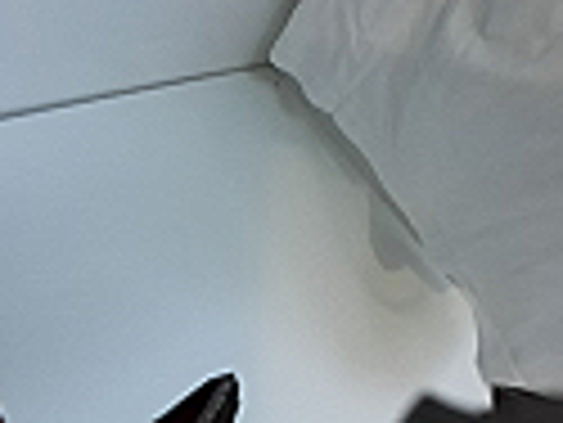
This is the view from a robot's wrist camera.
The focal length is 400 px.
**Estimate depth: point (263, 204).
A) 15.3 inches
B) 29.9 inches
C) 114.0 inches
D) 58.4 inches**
A) 15.3 inches

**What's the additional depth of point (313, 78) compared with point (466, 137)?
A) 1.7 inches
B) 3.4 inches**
B) 3.4 inches

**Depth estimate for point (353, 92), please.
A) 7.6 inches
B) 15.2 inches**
B) 15.2 inches

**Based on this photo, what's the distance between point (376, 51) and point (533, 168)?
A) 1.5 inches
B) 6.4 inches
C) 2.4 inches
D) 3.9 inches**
B) 6.4 inches

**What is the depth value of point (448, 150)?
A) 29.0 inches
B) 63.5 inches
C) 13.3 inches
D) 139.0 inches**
C) 13.3 inches

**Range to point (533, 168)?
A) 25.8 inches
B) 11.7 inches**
B) 11.7 inches

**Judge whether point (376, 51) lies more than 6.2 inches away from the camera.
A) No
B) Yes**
B) Yes

